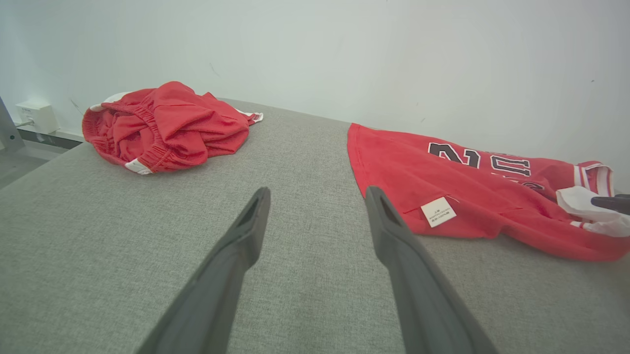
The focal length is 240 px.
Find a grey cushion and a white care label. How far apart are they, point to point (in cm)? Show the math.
Grey cushion: at (110, 231), depth ≈ 19.8 cm
White care label: at (438, 212), depth ≈ 23.4 cm
Difference in the image plane ≈ 30.0 cm
Depth difference = 23.4 − 19.8 = 3.6 cm
Straight-line distance = √(difference in the image plane² + depth difference²) = √(30.0² + 3.6²) = 30.2 cm
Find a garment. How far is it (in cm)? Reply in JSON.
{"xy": [156, 129], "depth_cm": 27.1}
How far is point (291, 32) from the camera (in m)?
0.558
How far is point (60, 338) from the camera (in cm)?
14.4
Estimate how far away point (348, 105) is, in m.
0.637
